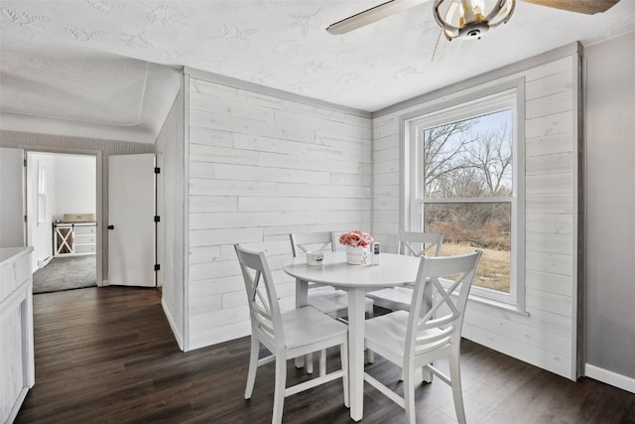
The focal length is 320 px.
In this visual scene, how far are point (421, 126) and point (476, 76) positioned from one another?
29.0 inches

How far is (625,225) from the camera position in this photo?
204 centimetres

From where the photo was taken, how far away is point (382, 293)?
2.44 metres

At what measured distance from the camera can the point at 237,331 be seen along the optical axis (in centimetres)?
287

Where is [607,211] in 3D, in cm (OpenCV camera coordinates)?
(194, -1, 211)

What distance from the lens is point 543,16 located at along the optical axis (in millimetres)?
1888

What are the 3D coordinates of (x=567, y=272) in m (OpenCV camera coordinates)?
(1.74, 0.42, 2.20)

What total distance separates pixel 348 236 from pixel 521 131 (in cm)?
161

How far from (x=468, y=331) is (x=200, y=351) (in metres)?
2.30

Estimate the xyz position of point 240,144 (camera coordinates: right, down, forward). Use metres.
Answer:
(-0.71, -0.62, 2.89)

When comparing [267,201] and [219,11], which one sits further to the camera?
[267,201]

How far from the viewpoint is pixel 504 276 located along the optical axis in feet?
8.74

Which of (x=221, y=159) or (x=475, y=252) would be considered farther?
(x=221, y=159)

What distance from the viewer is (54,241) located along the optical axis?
677cm

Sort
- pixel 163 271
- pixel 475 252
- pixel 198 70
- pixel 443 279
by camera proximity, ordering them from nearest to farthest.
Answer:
pixel 475 252 → pixel 198 70 → pixel 443 279 → pixel 163 271

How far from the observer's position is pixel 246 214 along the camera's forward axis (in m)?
2.94

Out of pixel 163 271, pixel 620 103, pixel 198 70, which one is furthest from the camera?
pixel 163 271

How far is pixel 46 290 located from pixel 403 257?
15.8 feet

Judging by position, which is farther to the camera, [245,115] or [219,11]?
[245,115]

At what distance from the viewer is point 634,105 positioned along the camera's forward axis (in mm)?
2002

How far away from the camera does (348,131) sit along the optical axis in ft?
11.9

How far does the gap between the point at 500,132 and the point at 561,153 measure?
1.87 feet

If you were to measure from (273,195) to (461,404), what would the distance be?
87.0 inches
